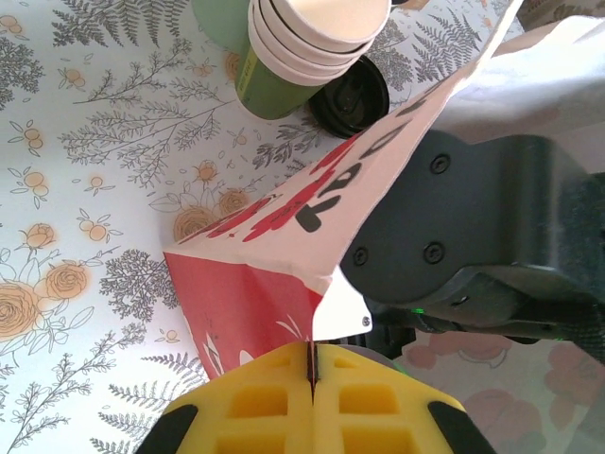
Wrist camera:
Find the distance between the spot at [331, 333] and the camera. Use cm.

21.9 centimeters, roughly.

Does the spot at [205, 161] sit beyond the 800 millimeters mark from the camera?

No.

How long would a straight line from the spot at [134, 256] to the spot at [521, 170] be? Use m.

Just about 0.293 meters.

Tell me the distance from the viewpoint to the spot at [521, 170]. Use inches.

I'd say 3.5 inches.

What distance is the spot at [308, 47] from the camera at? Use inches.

Around 9.5 inches.

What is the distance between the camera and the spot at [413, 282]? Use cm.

I'd say 10.3 centimeters.

